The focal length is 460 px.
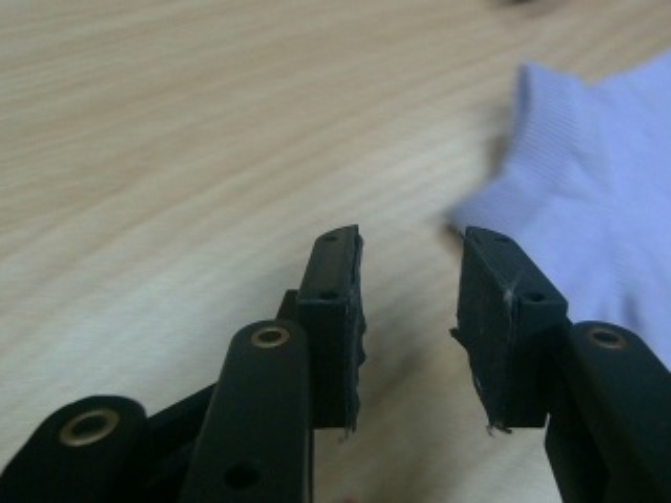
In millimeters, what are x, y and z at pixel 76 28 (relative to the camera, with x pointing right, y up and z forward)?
(-93, 80, 170)

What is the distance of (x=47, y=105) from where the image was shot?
0.507 ft

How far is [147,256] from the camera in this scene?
0.132 metres

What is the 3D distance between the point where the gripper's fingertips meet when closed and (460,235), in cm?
3.3

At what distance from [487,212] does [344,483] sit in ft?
0.278

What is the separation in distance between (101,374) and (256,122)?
0.088 meters

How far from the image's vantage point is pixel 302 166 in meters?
0.146

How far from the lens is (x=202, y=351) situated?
0.395 ft

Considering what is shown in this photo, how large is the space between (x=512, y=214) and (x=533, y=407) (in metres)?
0.070

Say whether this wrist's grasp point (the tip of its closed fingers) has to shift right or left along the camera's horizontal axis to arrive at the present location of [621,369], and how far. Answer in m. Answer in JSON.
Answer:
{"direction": "right", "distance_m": 0.020}

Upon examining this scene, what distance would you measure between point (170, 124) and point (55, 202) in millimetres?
41

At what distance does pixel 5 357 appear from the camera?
120mm

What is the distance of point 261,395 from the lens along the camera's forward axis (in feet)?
0.201

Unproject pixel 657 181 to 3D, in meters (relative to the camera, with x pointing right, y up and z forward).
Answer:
(0.107, 0.023, 0.143)

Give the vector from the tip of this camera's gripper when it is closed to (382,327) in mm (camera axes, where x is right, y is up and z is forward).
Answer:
(-5, -13, 11)

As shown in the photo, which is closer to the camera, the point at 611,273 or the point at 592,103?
the point at 611,273

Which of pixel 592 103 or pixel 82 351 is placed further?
pixel 592 103

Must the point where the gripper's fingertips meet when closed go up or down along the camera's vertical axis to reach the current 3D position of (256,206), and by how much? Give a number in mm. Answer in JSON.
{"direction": "up", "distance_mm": 21}

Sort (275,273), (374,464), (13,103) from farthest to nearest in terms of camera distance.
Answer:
(13,103) > (275,273) > (374,464)

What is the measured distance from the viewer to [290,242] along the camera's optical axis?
5.30 inches

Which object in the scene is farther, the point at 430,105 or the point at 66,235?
the point at 430,105

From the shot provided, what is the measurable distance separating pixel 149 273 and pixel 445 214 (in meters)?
0.088

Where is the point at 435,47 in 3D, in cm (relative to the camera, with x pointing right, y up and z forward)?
(3.8, 7.8, 17.1)

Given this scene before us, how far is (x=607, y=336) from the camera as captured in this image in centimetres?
6.6

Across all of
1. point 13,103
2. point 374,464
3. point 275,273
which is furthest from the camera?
point 13,103

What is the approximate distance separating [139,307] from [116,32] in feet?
0.351

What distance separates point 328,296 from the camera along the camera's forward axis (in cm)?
7.9
